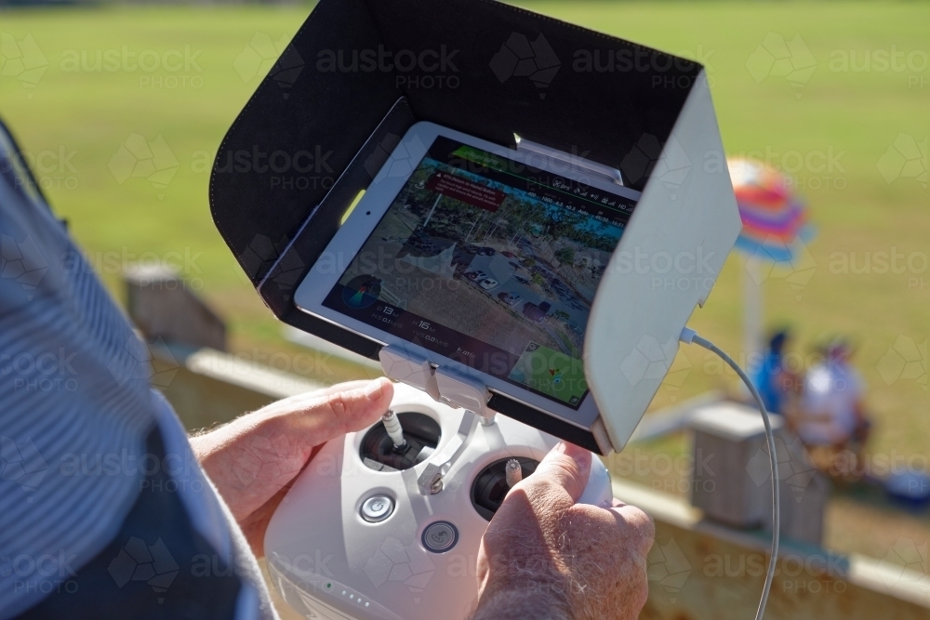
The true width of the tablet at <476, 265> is 14.2 centimetres.
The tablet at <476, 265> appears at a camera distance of 88.4 centimetres.
